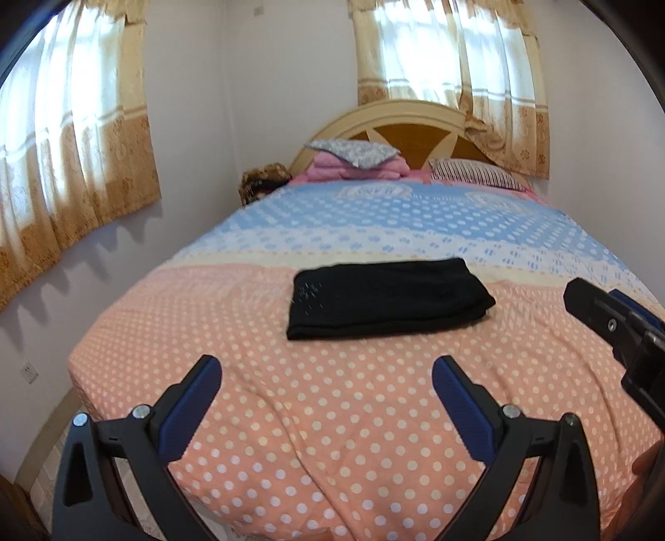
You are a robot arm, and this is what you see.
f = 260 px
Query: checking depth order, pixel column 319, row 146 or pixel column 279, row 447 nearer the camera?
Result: pixel column 279, row 447
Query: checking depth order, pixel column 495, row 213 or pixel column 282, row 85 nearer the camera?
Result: pixel column 495, row 213
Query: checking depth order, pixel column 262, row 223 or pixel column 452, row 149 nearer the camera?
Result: pixel column 262, row 223
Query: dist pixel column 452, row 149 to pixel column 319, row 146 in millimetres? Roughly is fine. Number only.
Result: 915
